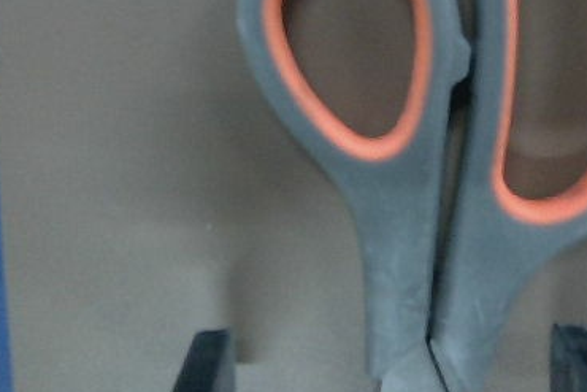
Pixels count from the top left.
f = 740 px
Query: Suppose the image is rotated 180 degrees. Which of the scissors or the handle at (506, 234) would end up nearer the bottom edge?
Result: the handle
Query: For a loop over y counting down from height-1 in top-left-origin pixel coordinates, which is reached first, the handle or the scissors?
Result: the scissors
